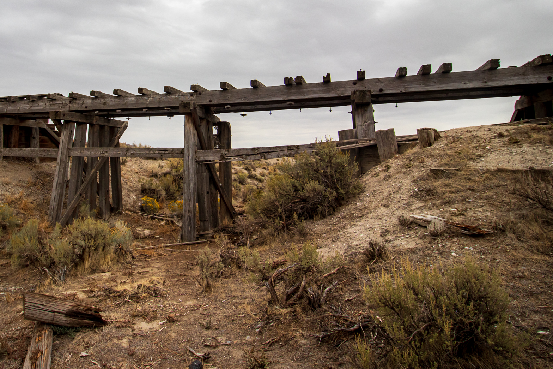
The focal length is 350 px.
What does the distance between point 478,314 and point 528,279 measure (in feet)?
3.72

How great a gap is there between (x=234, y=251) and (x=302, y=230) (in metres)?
1.26

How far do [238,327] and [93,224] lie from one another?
14.3 feet

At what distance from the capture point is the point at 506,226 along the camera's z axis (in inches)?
172

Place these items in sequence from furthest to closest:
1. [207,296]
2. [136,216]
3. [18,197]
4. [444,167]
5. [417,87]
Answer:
1. [136,216]
2. [18,197]
3. [417,87]
4. [444,167]
5. [207,296]

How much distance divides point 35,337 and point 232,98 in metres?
6.01

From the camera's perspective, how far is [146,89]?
8.49m

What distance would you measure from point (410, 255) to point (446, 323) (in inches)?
69.7

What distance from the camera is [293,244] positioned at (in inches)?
201

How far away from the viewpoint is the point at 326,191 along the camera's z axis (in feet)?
22.4

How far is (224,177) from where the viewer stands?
1000 cm

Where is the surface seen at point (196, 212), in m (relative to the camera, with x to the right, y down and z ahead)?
(-2.31, 0.78, 10.10)

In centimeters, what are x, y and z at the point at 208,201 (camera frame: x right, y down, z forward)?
(-173, 42, 888)

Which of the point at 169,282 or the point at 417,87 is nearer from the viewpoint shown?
the point at 169,282

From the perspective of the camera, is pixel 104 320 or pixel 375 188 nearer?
pixel 104 320

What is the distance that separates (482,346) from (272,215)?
16.3 feet

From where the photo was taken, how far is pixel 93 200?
10.4m

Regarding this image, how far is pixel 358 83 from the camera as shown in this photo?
7580 millimetres

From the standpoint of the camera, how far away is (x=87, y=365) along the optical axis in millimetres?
3345

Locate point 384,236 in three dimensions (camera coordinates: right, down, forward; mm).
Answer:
(1489, 704, 5050)

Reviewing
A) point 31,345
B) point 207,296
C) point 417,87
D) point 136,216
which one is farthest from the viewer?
point 136,216

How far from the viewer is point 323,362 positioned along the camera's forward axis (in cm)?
306

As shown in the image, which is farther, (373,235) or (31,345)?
(373,235)
